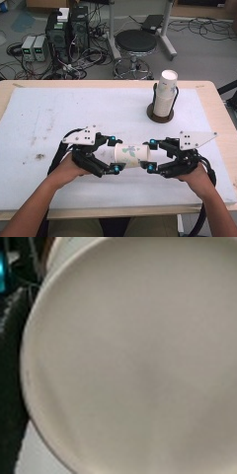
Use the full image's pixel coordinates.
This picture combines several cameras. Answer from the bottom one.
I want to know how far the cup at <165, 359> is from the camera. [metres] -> 0.085
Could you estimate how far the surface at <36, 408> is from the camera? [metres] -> 0.090
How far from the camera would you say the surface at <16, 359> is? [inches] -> 3.5
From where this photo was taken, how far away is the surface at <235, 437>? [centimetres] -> 8.9
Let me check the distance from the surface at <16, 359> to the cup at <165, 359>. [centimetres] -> 2.7
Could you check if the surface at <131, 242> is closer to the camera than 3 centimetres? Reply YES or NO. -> NO
